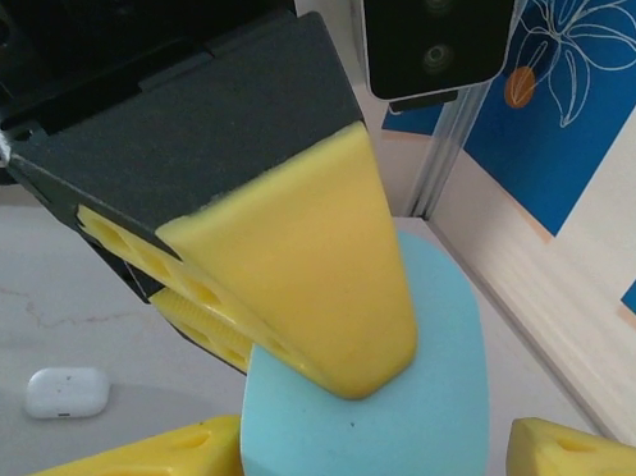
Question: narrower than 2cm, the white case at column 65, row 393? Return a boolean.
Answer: false

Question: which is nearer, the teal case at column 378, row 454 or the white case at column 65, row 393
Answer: the teal case

